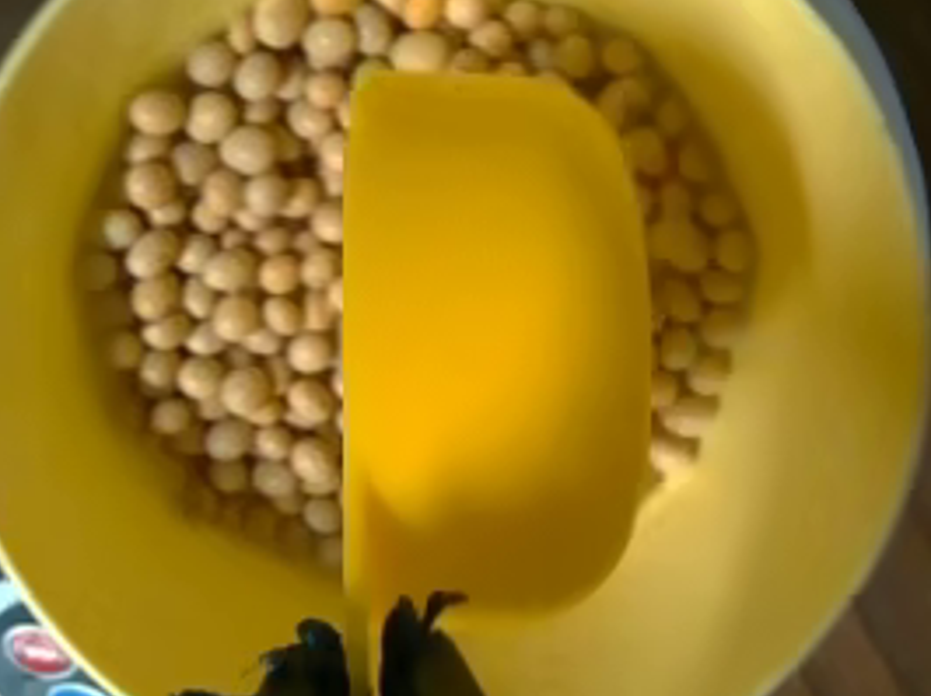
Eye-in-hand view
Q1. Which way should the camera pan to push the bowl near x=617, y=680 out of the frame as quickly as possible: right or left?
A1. left

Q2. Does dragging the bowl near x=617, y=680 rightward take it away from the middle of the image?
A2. yes

